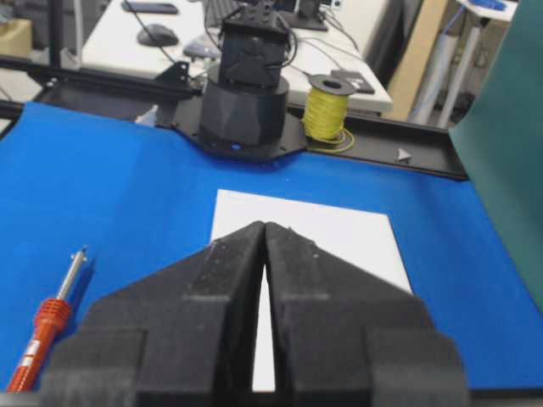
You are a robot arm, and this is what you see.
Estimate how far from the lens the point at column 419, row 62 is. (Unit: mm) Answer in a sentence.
From the viewpoint of this photo, the point at column 419, row 62 is 2150 mm away.
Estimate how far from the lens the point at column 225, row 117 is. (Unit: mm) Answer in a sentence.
From the viewpoint of this photo, the point at column 225, row 117 is 573 mm away.
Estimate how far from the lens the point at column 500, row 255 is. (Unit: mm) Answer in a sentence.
From the viewpoint of this photo, the point at column 500, row 255 is 521 mm away.
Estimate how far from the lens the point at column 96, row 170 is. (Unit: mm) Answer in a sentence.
From the viewpoint of this photo, the point at column 96, row 170 is 524 mm away.
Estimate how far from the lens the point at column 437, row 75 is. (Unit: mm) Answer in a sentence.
From the viewpoint of this photo, the point at column 437, row 75 is 2184 mm away.
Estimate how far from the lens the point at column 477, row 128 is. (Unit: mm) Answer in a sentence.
From the viewpoint of this photo, the point at column 477, row 128 is 617 mm away.
